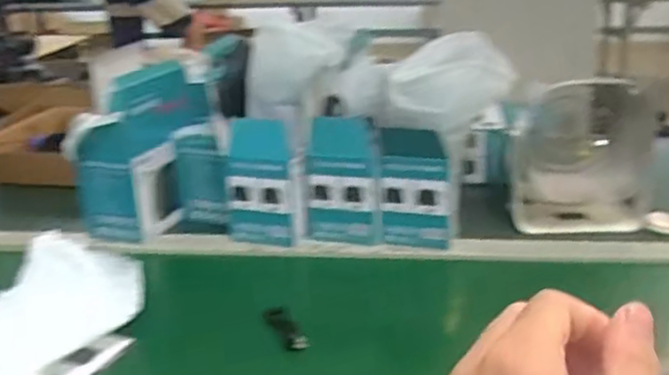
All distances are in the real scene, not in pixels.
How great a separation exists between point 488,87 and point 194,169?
38.4cm

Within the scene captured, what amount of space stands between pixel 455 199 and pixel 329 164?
154mm

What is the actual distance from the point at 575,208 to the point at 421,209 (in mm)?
242

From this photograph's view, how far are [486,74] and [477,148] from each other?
0.192 m

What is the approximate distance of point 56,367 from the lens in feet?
1.981

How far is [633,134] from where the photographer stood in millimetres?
828

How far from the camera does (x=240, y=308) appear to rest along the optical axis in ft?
2.682

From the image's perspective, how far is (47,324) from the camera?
0.607 meters

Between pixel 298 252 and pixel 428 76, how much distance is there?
10.38 inches

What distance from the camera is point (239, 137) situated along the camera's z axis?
814 millimetres

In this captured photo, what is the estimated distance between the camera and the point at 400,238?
82.4 cm

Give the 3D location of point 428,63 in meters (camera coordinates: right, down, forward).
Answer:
(0.104, -0.137, 0.751)

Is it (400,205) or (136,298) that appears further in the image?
(400,205)

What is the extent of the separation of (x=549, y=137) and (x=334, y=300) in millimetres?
410

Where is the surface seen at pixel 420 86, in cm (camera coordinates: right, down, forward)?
(9.4, -11.1, 74.7)

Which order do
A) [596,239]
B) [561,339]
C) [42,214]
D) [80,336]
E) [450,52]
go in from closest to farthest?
[561,339] → [80,336] → [450,52] → [596,239] → [42,214]

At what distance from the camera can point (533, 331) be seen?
9.65 inches

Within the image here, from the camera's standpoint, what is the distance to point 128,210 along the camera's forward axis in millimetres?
834

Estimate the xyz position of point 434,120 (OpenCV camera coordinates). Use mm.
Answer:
(110, -74, 752)

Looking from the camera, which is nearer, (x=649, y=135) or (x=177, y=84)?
(x=649, y=135)

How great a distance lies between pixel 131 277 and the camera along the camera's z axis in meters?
0.658

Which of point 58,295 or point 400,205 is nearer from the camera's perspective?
point 58,295

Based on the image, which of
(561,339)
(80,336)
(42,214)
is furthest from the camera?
(42,214)
